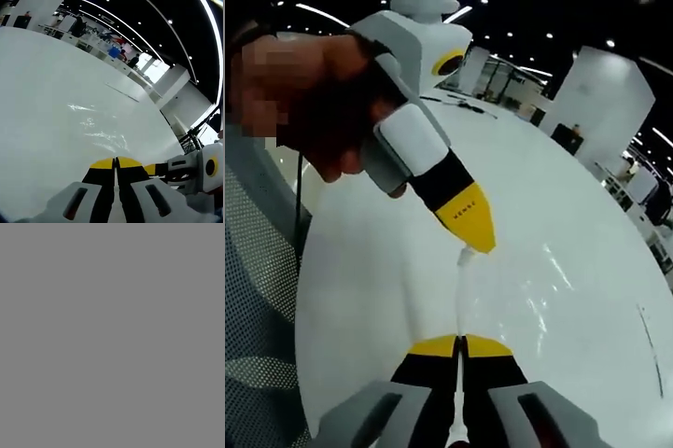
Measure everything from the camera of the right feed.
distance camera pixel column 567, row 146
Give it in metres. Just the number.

1.882

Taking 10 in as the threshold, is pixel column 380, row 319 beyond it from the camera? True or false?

False

